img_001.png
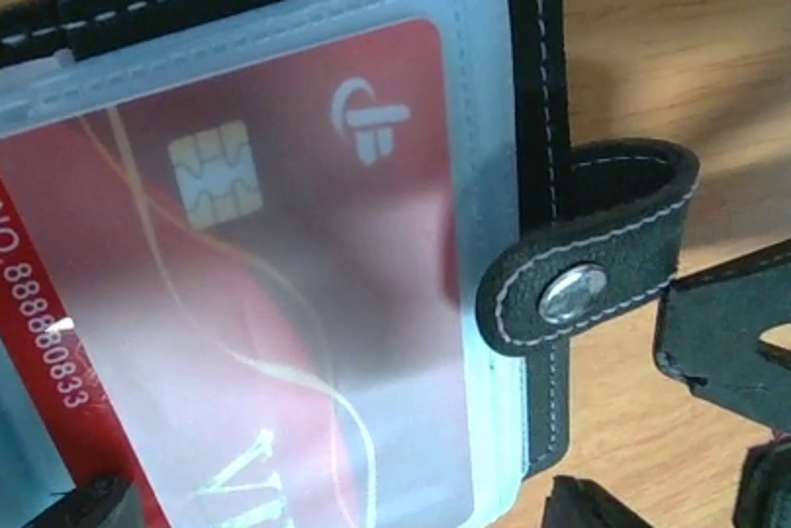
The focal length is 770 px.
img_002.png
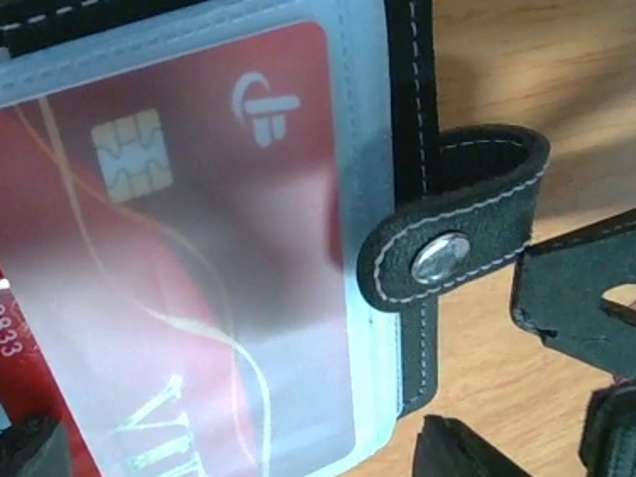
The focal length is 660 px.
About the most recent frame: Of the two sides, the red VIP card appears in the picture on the left.
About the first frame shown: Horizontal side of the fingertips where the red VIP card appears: left
